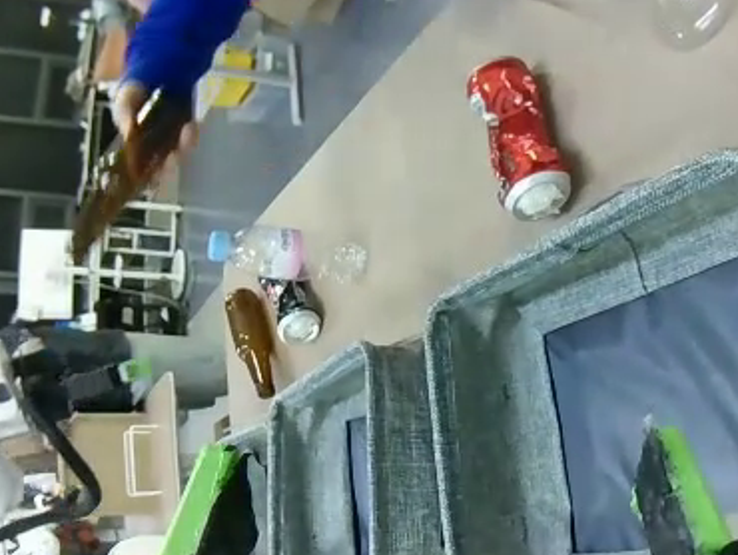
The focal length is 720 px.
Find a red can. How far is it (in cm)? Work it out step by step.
Position in the image: (521, 134)
Edges: (489, 148), (552, 129)
Span in the image = sqrt((552 - 489)^2 + (148 - 129)^2) = 66 px
True span: about 4.9 cm
Depth = focal length * true span / span in the image = 720 * 4.9 / 66 = 53.5 cm
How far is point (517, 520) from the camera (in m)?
0.50
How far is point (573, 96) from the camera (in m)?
0.52
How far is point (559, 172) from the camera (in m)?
0.49
